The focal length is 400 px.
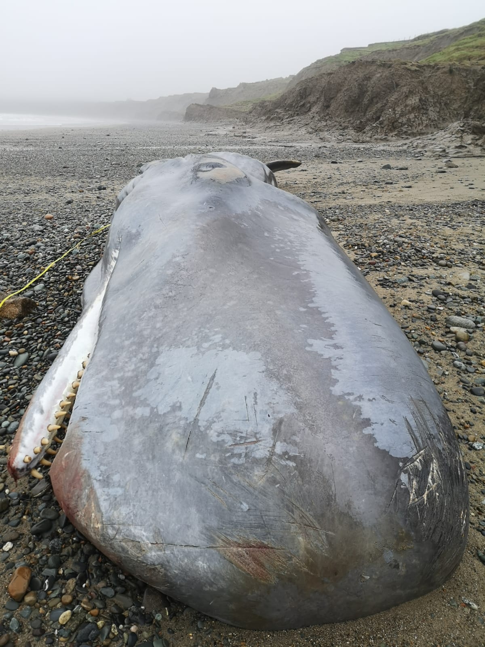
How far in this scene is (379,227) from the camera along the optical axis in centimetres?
537

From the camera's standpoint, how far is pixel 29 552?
1.58m

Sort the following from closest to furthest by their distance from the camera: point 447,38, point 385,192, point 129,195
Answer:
point 129,195
point 385,192
point 447,38

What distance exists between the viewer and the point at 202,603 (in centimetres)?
120

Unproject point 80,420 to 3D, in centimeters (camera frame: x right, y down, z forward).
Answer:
(-57, 34, 143)

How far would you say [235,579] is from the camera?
113 centimetres

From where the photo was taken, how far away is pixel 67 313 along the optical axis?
131 inches

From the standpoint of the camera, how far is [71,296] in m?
3.61

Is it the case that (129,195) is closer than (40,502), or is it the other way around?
(40,502)

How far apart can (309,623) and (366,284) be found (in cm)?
140

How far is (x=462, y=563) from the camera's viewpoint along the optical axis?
5.17 ft

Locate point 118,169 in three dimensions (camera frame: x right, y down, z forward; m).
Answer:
(-3.10, -3.86, 10.13)

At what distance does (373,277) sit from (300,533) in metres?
3.27

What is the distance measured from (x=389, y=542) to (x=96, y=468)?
912mm

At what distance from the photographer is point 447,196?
23.0 ft

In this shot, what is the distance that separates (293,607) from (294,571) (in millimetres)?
158

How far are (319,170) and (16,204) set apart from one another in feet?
22.0

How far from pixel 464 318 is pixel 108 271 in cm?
270

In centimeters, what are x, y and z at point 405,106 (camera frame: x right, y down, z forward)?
(663, -882, 1642)

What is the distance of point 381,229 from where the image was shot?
207 inches

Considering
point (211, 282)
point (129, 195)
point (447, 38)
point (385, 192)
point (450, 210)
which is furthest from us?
point (447, 38)

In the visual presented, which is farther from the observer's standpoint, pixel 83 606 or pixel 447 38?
pixel 447 38
